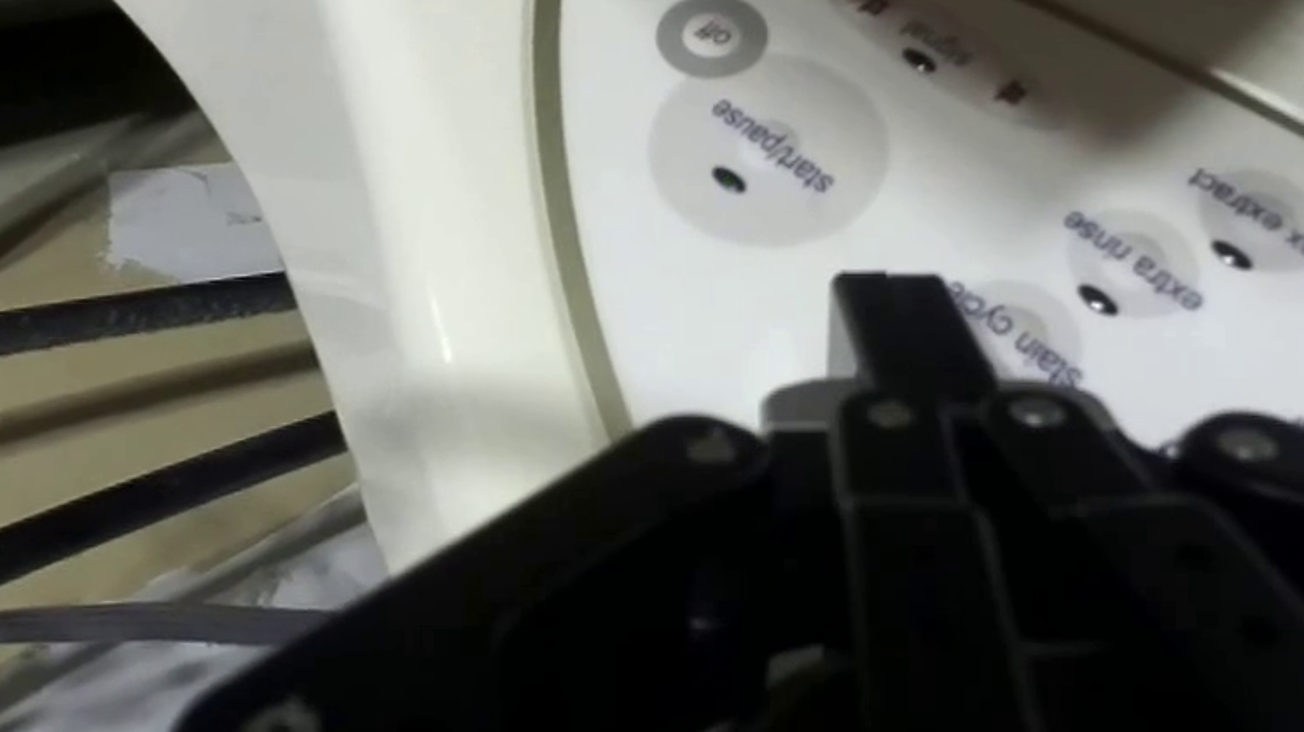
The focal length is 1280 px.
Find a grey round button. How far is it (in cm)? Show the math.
Pixel: (707, 27)
Opposite edges: (658, 36), (766, 36)
Size in the image = 766 - 658 = 108 px
True size ~ 1.8 cm
Depth = focal length * true size / size in the image = 1280 * 1.8 / 108 = 21.3 cm
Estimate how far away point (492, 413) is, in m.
0.187
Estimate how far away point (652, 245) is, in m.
0.194
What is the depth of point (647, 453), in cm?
11.9
